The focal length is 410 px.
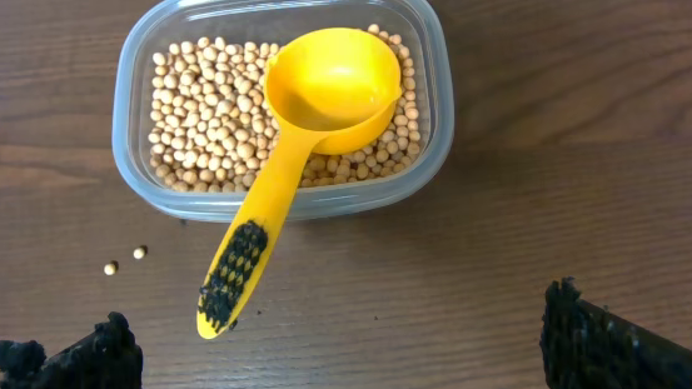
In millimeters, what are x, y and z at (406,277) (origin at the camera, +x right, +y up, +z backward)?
(35, -48, -238)

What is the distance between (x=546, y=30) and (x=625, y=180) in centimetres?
10.9

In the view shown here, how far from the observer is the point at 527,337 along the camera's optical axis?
22.8cm

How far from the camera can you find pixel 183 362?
0.228m

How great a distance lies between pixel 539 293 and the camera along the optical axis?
23.4cm

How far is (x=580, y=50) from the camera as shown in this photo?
0.271 m

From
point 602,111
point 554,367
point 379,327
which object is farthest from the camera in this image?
point 602,111

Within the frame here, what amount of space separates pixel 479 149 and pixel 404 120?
0.072 m

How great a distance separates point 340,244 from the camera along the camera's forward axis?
0.799ft

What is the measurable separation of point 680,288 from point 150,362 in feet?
0.994

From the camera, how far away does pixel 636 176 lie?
25.0 cm

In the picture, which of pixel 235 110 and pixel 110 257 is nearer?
pixel 235 110

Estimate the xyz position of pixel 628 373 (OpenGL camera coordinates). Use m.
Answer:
(0.048, -0.030, -0.071)

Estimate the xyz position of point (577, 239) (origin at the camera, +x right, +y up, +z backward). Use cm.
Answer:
(13.4, -2.6, -24.1)

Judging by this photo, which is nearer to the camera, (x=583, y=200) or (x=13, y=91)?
(x=583, y=200)

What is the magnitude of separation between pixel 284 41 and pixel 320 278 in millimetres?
137

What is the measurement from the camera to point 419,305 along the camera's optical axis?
234 millimetres

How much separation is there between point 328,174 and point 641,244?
0.187m

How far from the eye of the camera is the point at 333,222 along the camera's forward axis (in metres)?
0.247

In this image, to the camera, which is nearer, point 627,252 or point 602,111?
point 627,252

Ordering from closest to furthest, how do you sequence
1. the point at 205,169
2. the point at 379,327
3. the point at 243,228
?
the point at 243,228, the point at 205,169, the point at 379,327

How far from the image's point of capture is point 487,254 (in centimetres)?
24.0

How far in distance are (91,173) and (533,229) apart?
0.280 metres
